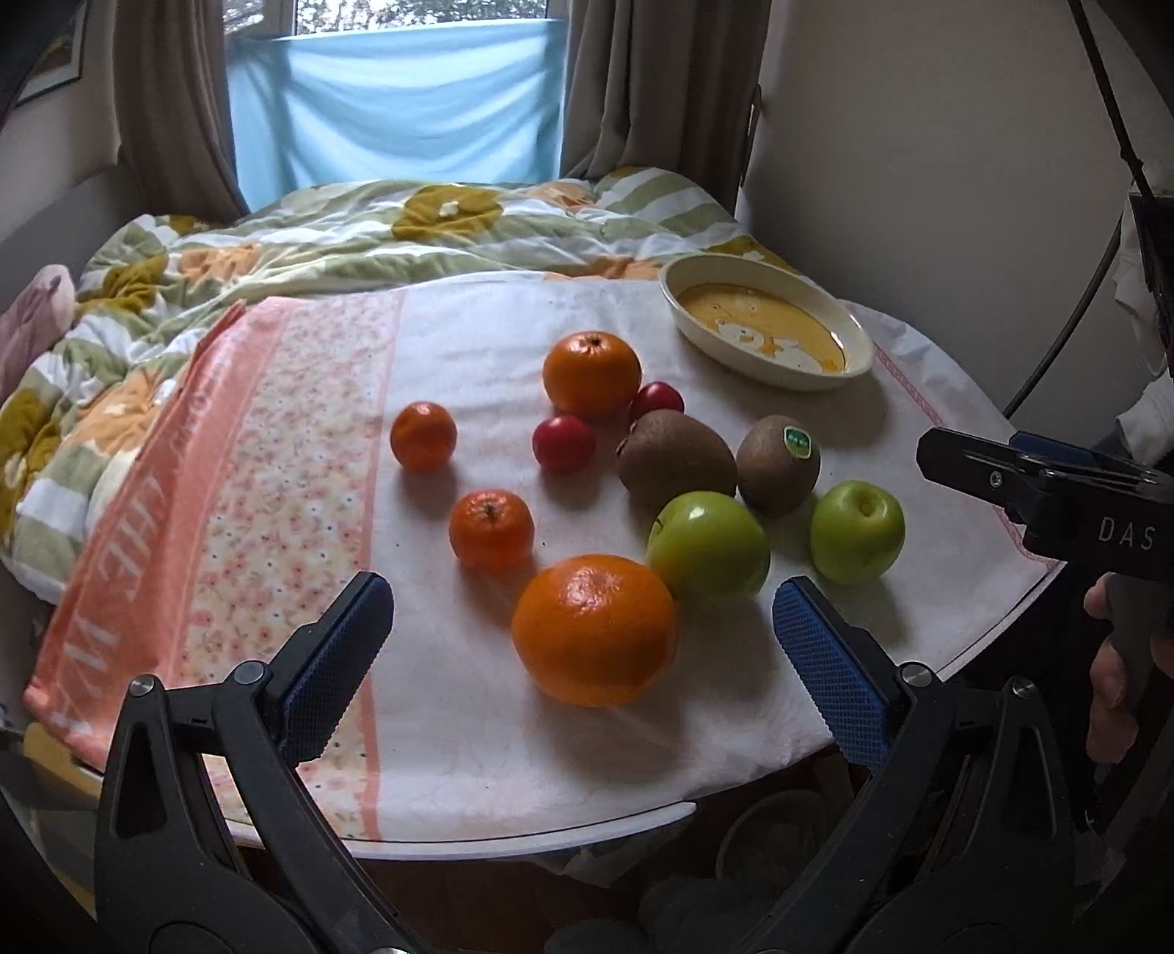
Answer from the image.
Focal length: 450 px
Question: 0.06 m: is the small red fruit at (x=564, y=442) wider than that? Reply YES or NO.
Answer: NO

